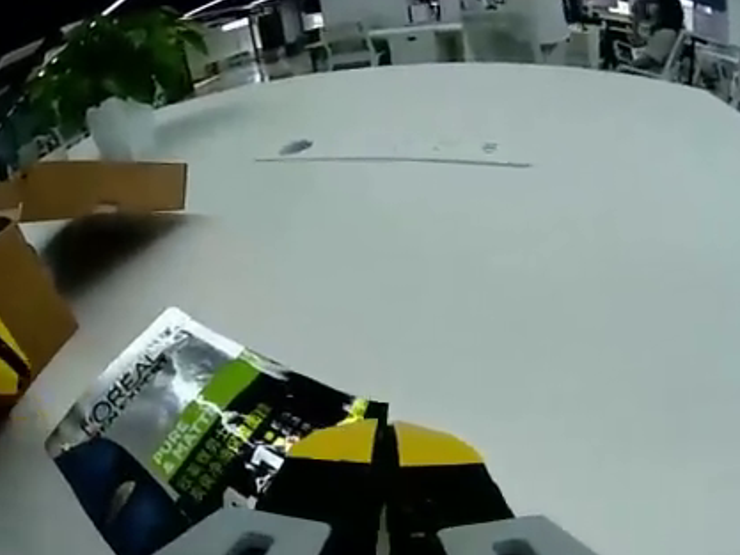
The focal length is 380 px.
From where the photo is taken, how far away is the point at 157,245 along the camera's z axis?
280 mm

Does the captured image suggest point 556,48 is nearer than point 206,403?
No

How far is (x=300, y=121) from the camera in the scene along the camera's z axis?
50.1 centimetres

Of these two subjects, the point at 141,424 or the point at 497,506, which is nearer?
the point at 497,506

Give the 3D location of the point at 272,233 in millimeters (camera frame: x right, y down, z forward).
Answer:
(-70, -31, 259)

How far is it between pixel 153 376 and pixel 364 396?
107mm

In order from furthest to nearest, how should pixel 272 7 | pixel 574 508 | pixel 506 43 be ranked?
pixel 272 7, pixel 506 43, pixel 574 508

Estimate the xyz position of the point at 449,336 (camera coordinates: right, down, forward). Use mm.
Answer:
(35, 26, 163)

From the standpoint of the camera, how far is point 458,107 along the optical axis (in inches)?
17.39

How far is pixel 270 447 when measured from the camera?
131 millimetres

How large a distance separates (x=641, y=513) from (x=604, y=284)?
118 millimetres

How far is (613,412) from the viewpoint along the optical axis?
0.115m

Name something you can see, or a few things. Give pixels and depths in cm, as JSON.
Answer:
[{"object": "cardboard box", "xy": [87, 192], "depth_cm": 20.1}]

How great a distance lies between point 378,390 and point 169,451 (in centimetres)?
9.3

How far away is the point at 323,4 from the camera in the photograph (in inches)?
174.24

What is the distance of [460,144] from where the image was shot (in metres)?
0.337

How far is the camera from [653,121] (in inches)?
13.46

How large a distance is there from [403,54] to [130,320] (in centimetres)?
305.1
